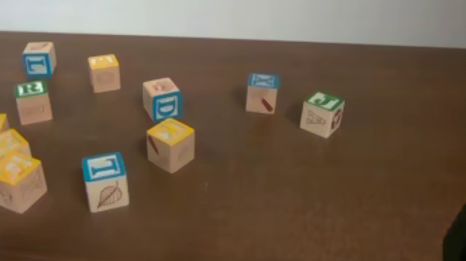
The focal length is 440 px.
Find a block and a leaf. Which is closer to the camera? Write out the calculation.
Block: at (170, 137), depth ≈ 36.4 cm
Leaf: at (111, 193), depth ≈ 32.9 cm
Depths: 32.9 < 36.4
Closer to the camera: leaf
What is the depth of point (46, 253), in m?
0.30
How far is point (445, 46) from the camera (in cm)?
61.2
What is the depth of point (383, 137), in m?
0.42
